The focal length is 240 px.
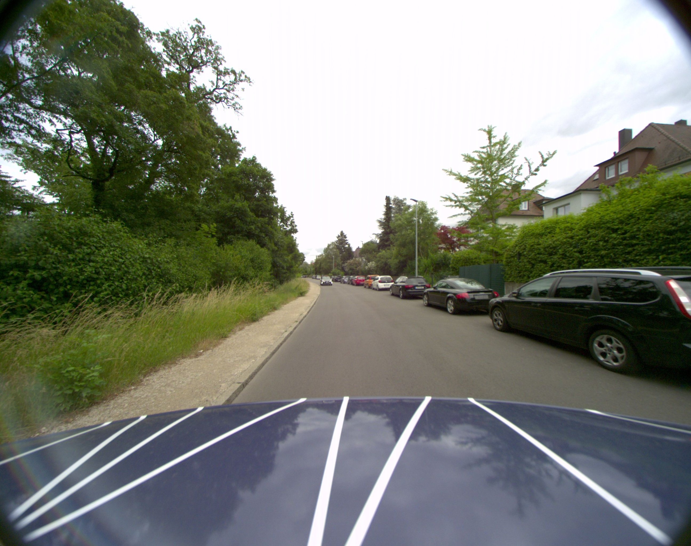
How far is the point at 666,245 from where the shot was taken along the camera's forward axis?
5906 mm

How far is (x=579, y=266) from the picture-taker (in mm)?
7538

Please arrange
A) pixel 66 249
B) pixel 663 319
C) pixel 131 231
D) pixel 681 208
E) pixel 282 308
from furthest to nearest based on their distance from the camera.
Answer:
pixel 282 308 → pixel 131 231 → pixel 681 208 → pixel 66 249 → pixel 663 319

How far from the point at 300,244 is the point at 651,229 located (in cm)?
3633

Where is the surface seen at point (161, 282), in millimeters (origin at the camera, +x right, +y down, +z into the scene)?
(-4688, 178, 6138)

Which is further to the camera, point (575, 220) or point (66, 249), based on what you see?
point (575, 220)

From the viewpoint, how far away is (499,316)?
617 centimetres

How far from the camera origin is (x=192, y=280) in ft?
25.2

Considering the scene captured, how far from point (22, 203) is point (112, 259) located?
219 inches

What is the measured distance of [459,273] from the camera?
16.7 m

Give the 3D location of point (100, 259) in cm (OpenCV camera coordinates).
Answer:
(-457, -30, 450)

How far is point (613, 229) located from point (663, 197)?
42.4 inches

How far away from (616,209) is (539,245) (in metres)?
2.46

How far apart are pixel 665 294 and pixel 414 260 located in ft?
77.3

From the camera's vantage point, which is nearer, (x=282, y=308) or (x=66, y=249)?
(x=66, y=249)

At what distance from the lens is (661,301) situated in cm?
309

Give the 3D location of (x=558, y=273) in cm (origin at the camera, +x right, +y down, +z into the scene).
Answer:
(723, -6, 829)

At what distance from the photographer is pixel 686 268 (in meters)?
5.25

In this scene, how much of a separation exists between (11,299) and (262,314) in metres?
5.85

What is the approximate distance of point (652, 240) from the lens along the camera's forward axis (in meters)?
5.74

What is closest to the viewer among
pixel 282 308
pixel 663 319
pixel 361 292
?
pixel 663 319

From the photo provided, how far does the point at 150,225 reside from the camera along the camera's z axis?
9.92 metres

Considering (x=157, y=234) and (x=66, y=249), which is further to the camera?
(x=157, y=234)
